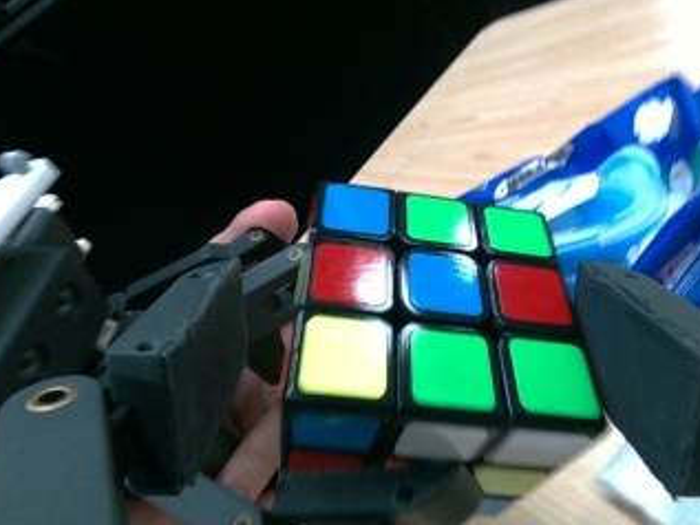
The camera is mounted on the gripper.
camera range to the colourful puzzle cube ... 9.2cm
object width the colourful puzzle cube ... 5.5cm
